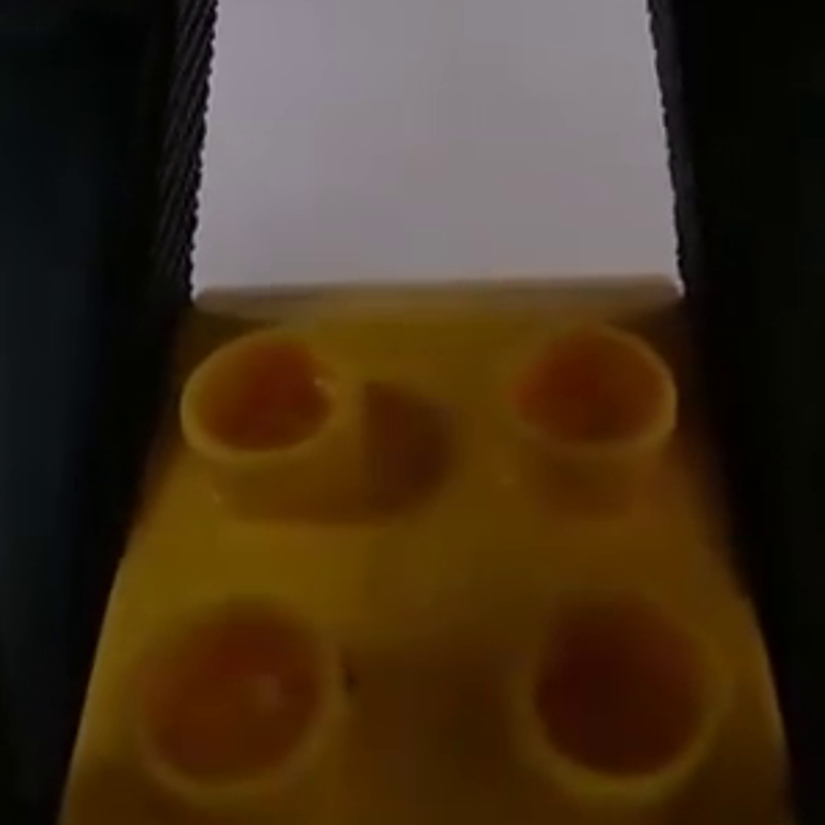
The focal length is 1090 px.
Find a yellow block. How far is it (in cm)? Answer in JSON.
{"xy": [431, 713], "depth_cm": 5.0}
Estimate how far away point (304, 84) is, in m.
0.183
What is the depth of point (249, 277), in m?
0.152
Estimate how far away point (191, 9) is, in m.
0.079
